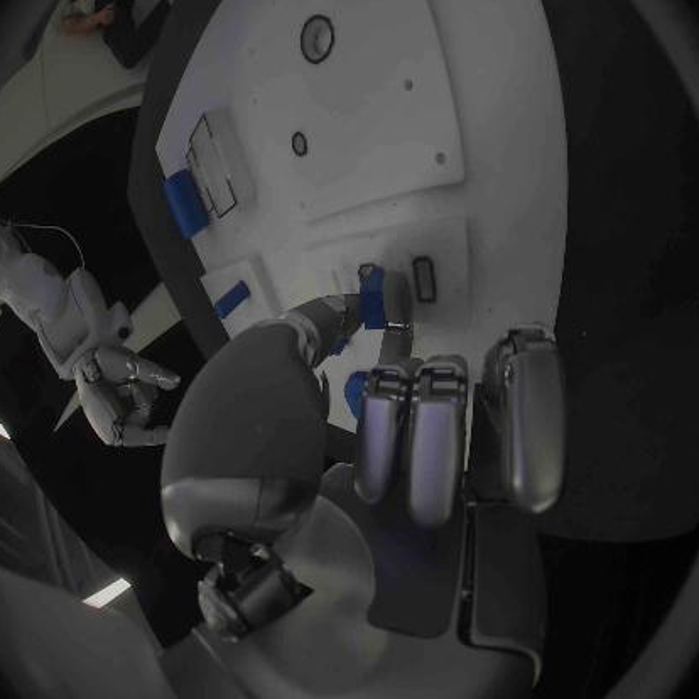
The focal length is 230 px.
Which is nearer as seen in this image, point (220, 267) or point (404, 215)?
point (404, 215)

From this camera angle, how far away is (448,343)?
0.144 meters

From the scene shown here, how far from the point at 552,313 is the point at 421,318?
3.05 inches

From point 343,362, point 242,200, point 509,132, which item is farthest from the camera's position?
point 343,362

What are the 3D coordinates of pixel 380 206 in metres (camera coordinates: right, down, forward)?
(0.018, -0.064, 0.119)

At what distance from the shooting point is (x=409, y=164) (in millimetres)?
91

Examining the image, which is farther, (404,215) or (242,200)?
(242,200)

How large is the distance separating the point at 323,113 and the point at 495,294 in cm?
12.1

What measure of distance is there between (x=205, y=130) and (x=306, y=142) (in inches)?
3.67

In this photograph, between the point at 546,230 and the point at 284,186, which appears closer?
the point at 546,230

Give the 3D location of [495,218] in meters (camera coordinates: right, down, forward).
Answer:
(0.070, -0.049, 0.090)

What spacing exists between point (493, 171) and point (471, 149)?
1.3cm

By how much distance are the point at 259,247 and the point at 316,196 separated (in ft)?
0.309

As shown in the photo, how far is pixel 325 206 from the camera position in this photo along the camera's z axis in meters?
0.128

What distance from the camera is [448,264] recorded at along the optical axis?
109mm

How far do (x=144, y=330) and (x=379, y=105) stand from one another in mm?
1698

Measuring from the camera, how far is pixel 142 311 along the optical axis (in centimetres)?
108.7

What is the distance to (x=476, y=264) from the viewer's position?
4.22 inches

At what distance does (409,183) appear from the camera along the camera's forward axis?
3.79 inches

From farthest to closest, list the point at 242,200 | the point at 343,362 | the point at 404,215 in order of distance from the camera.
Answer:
the point at 343,362, the point at 242,200, the point at 404,215

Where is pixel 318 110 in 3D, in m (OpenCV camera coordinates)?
(-0.016, -0.101, 0.095)

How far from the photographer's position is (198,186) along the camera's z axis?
184 mm

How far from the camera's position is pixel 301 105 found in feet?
0.318
